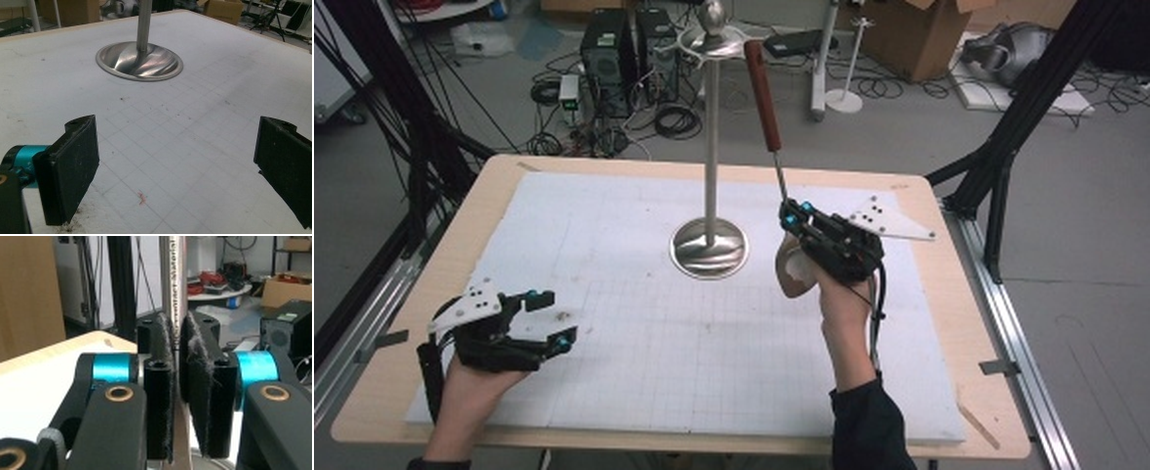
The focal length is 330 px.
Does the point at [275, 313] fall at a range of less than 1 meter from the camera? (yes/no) no
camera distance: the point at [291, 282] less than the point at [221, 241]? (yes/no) yes
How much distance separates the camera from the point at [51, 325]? The point at [51, 325] is at a depth of 2.04 meters.
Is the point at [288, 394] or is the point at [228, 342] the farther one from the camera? Between the point at [288, 394] and the point at [228, 342], the object deeper in the scene is the point at [228, 342].
